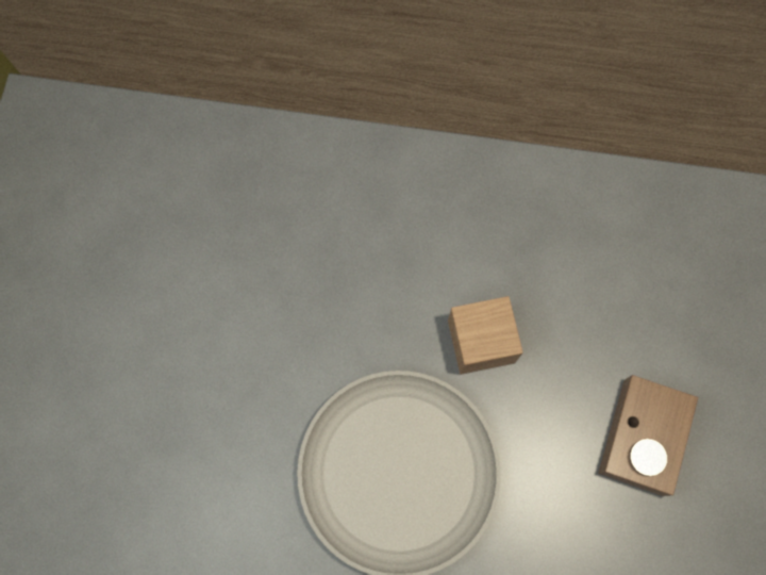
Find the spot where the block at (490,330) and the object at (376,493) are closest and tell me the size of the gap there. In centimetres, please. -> 1.5
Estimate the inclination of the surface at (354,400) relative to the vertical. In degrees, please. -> 67
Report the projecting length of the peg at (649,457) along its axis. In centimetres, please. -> 0.9
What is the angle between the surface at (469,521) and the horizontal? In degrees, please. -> 23
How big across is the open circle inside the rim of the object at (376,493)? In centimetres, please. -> 16.7
